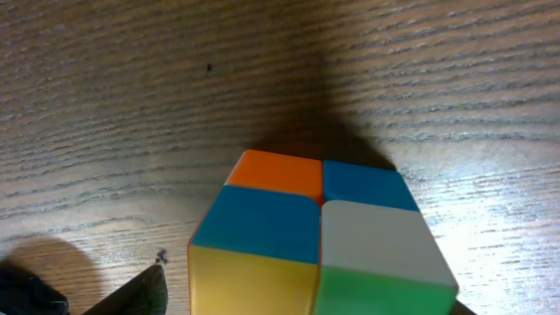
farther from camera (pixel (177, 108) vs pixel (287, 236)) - pixel (177, 108)
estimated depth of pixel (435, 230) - 11.0 centimeters
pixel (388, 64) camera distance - 9.3 centimeters
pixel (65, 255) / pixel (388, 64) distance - 14.7 centimeters
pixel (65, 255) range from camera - 13.4 centimeters
